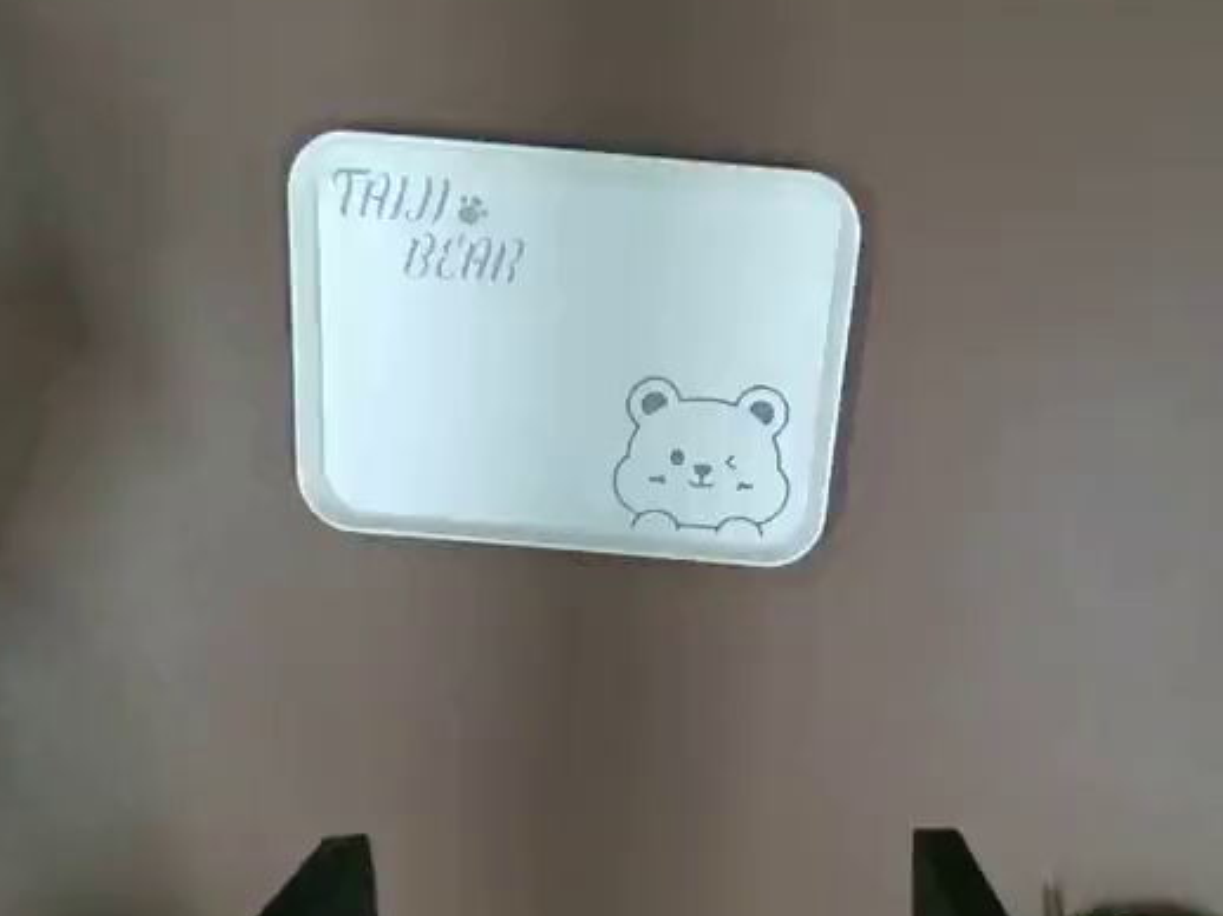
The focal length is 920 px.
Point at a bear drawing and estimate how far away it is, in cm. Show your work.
Location: (702, 466)
Edges: (628, 448), (779, 461)
Apparent size = sqrt((779 - 628)**2 + (461 - 448)**2) = 152 px
Real size ~ 8.8 cm
Distance = focal length * real size / apparent size = 920 * 8.8 / 152 = 53.3 cm
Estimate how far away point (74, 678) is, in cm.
57.9
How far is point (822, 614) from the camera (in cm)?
55.9
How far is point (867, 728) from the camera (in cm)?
57.8
